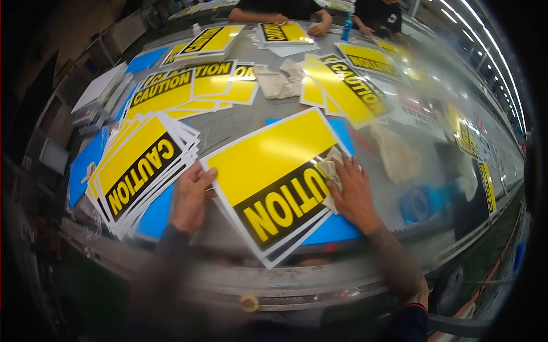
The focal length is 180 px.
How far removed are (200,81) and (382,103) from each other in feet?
2.329

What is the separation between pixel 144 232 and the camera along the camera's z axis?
0.371 meters

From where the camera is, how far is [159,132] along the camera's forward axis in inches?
19.06

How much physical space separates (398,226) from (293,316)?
0.373 m

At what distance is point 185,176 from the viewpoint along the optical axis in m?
0.331

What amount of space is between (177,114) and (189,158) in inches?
7.41

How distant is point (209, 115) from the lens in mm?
518

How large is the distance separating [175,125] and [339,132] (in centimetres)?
50.9

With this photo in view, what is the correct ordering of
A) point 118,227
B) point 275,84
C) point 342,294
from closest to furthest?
point 342,294 < point 118,227 < point 275,84

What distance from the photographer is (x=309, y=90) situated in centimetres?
53.8

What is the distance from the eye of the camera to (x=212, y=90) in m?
0.549

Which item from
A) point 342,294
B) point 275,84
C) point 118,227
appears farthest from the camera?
point 275,84

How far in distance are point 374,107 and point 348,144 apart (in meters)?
0.227

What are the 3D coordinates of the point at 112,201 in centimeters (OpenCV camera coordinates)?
(-49.5, 9.1, 38.5)

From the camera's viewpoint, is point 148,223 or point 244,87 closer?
point 148,223

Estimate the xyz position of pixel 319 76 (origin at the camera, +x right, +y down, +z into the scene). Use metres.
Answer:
(0.191, -0.367, 0.574)

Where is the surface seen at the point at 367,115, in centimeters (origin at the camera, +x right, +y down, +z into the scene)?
(33.6, -19.3, 50.7)

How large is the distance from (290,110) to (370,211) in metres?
0.367

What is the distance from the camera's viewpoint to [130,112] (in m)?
0.538

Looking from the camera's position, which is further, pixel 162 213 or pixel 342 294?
pixel 162 213

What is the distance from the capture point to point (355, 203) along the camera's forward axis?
344 millimetres

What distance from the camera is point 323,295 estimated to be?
0.293 m

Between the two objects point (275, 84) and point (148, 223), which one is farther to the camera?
point (275, 84)
